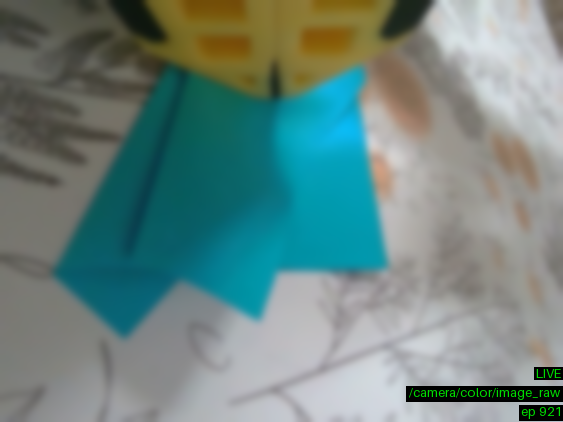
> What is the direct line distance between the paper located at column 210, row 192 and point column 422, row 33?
6.6 inches.
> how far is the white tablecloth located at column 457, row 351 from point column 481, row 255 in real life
2.0 inches.
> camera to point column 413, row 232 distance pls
4.7 inches.
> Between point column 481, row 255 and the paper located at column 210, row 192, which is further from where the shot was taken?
Point column 481, row 255.
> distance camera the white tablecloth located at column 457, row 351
4.6 inches.
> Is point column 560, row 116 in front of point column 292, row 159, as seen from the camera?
No.
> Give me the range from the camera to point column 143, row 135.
2.6 inches.
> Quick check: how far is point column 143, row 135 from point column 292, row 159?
1.4 inches.
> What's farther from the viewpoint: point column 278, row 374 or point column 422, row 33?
Point column 422, row 33.
